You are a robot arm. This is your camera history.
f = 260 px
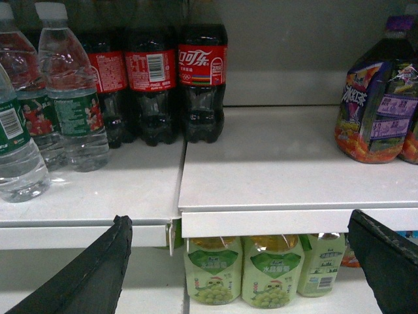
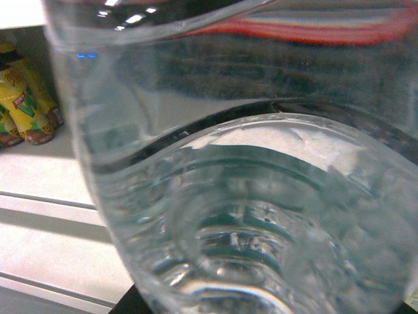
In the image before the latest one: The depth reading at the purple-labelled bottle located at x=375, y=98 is 35.6cm.
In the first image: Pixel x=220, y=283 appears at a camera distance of 43.7cm.
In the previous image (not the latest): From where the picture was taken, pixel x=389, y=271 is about 7.9cm away.
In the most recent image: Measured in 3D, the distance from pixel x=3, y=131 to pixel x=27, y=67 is 15.4cm.
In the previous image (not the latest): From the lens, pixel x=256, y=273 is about 41.4cm away.
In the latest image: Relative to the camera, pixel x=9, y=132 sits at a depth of 58.4cm.
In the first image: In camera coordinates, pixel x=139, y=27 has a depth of 37.9cm.
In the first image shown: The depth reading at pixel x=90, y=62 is 35.3cm.
